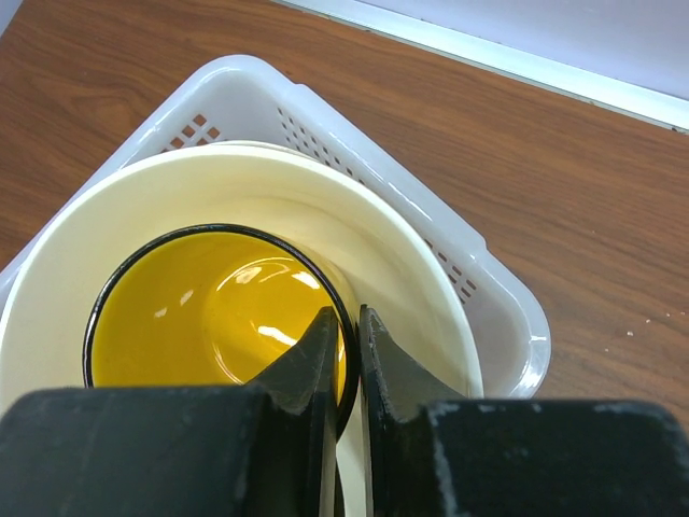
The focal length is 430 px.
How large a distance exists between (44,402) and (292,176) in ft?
0.421

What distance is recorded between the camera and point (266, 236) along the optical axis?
0.428ft

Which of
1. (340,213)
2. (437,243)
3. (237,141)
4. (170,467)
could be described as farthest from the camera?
(237,141)

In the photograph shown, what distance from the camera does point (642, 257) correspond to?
0.930ft

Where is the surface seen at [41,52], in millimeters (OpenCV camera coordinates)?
(-330, -225, 443)

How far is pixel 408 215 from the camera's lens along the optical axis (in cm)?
22.1

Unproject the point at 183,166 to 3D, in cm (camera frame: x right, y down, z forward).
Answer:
(-6.3, -3.7, 15.7)

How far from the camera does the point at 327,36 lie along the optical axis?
0.369m

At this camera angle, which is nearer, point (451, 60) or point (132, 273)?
point (132, 273)

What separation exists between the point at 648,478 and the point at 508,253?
28.9cm

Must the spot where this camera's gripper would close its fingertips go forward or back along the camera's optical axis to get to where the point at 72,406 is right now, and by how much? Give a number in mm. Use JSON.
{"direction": "back", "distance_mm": 116}

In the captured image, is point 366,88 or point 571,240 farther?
point 366,88

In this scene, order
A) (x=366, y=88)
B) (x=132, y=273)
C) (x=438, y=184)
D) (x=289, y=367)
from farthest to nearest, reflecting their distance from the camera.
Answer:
(x=366, y=88)
(x=438, y=184)
(x=132, y=273)
(x=289, y=367)

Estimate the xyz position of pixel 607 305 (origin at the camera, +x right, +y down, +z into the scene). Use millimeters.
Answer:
(172, 27, 283)

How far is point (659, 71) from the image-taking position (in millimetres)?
297

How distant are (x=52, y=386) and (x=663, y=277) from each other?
35.0 centimetres

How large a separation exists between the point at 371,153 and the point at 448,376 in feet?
0.420

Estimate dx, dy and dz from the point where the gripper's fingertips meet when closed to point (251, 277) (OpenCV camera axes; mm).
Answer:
(-40, -13, 24)

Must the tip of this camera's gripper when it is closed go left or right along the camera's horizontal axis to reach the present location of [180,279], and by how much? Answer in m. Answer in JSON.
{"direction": "left", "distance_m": 0.063}

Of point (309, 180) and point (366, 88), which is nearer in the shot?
point (309, 180)

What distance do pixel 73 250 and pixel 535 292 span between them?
272mm

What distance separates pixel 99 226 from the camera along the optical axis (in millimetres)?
167

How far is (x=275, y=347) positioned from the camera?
0.176 m

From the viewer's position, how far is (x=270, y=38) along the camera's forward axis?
1.254ft

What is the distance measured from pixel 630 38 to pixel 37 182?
0.521 meters

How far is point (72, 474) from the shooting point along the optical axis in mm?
30

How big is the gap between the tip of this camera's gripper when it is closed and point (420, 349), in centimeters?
3.3
